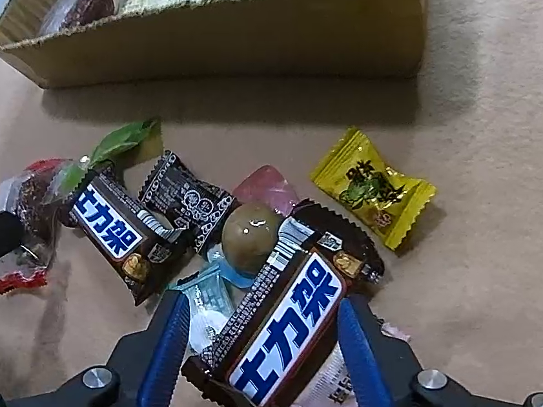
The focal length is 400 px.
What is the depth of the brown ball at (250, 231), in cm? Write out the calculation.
True span ≈ 2.7 cm
Endpoints: (233, 266), (264, 204)
Span in the image = sqrt((264 - 233)^2 + (266 - 204)^2) = 69 px
Depth = focal length * true span / span in the image = 400 * 2.7 / 69 = 15.7 cm
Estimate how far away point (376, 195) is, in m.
0.142
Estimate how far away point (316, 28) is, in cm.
13.9
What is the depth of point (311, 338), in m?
0.124
